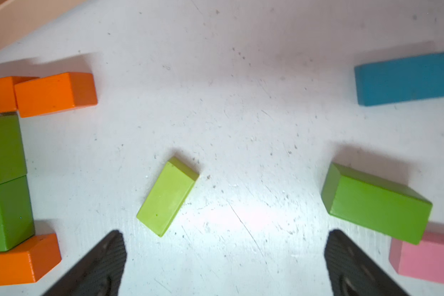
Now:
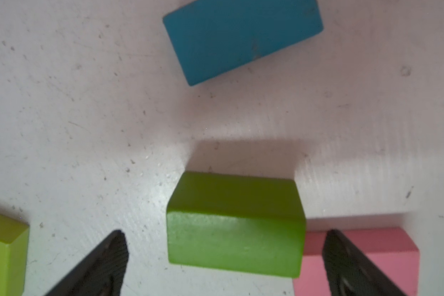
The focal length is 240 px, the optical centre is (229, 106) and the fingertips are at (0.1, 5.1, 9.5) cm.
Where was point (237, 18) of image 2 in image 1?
[405, 76]
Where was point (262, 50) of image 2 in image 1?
[417, 96]
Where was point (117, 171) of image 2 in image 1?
[281, 151]
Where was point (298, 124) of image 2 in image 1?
[419, 149]
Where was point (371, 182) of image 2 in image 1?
out of view
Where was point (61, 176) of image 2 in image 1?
[240, 145]
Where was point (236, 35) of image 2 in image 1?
[402, 85]
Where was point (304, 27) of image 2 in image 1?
out of view
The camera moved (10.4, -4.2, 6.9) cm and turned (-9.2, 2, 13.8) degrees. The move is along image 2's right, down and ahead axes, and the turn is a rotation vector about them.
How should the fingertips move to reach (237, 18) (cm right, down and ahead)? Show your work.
In image 1: (405, 76)
Lens distortion: small
Without the rotation = (405, 76) rotated by (9.2, -2, -13.8) degrees = (383, -5)
Disparity in x = 383 - 237 = 146 px
Pixels from centre = 383 - 229 = 154 px
Depth = (focal length * move right - pixels from centre * move ahead) / disparity = (240 * 10.4 - 154 * 6.9) / 146 = (2496 - 1062.6) / 146 = 1433.4 / 146 = 9.8 cm
Right of the camera ~ 0.3 cm
Down from the camera ~ -3.4 cm
From the fingertips = (right, down, depth) - fingertips = (0.3, -3.4, 9.8) - (0.1, 5.1, 9.5) = (0.2, -8.5, 0.3) cm
Would the fingertips close on that exact spot? no
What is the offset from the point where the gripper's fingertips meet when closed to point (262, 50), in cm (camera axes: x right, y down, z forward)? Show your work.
In image 1: (417, 96)
Lens distortion: small
Without the rotation = (417, 96) rotated by (9.2, -2, -13.8) degrees = (398, 13)
Disparity in x = 398 - 262 = 136 px
Pixels from centre = 398 - 229 = 169 px
Depth = (focal length * move right - pixels from centre * move ahead) / disparity = (240 * 10.4 - 169 * 6.9) / 136 = (2496 - 1166.1) / 136 = 1329.9 / 136 = 9.8 cm
Right of the camera = (x - centre x) * depth / focal length = (262 - 229) * 9.8 / 240 = 1.3 cm
Down from the camera = (y - centre y) * depth / focal length = (50 - 106) * 9.8 / 240 = -2.3 cm
From the fingertips = (right, down, depth) - fingertips = (1.3, -2.3, 9.8) - (0.1, 5.1, 9.5) = (1.2, -7.4, 0.3) cm
Would the fingertips close on that exact spot? no
